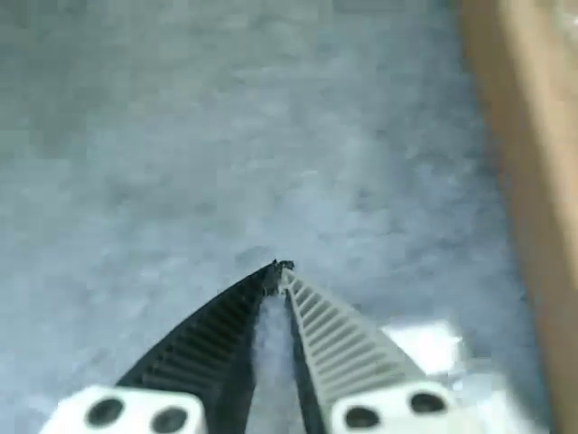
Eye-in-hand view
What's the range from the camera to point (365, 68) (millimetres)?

119 mm

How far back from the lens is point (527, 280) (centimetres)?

11.0 cm

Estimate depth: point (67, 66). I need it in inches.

5.4 in

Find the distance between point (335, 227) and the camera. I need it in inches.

5.0 in

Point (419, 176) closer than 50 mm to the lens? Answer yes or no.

no

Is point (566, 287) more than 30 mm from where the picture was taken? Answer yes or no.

yes

